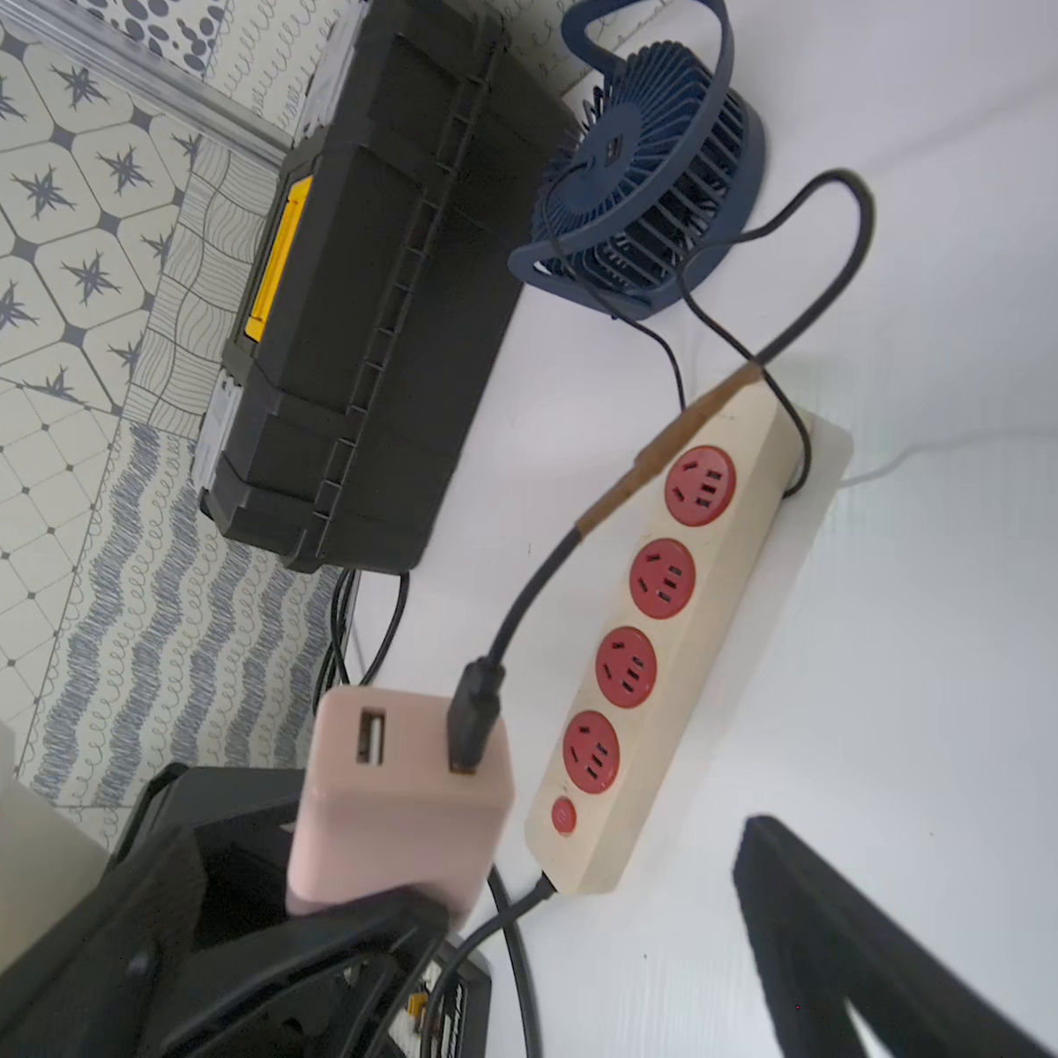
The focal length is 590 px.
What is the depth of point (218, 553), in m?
0.662
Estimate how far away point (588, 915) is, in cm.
31.7
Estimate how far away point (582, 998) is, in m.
0.308
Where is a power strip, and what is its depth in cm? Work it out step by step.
Position in the image: (726, 479)
Edge pixels: (557, 887), (766, 386)
Size in the image = √((766 − 557)² + (887 − 386)²) = 543 px
Real size ≈ 25.0 cm
Depth = focal length × real size / size in the image = 590 × 25.0 / 543 = 27.2 cm
